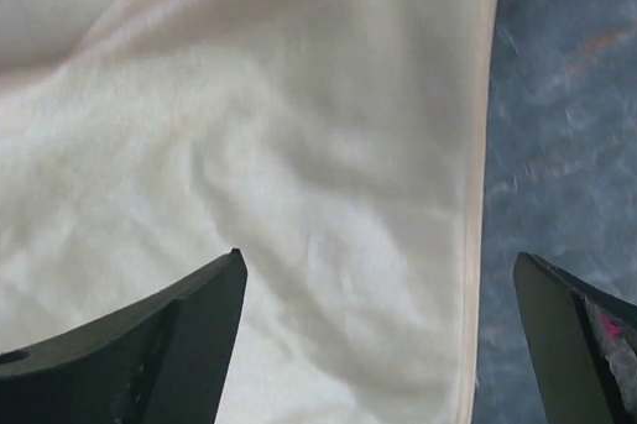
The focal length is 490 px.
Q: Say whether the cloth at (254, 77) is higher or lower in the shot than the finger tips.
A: higher
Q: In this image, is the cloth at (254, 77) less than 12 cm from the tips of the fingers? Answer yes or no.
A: yes
